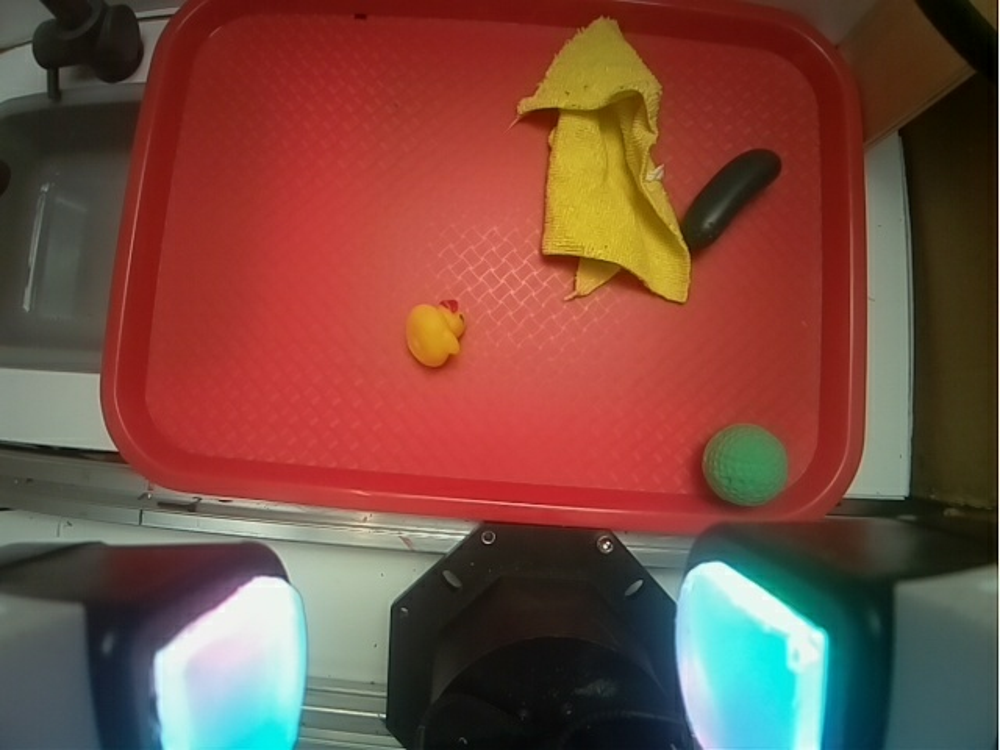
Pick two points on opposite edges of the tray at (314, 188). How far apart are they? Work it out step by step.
Real size ≈ 41.5 cm
Edges: (116, 267), (864, 267)
Size in the image = 864 - 116 = 748 px
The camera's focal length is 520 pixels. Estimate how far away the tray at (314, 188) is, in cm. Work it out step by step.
Distance from the camera = focal length × real size / size in the image = 520 × 41.5 / 748 = 28.9 cm
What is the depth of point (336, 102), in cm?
29.5
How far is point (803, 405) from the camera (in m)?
0.28
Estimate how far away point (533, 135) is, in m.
0.29
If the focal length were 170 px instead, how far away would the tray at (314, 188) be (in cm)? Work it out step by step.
Distance from the camera = focal length × real size / size in the image = 170 × 41.5 / 748 = 9.4 cm
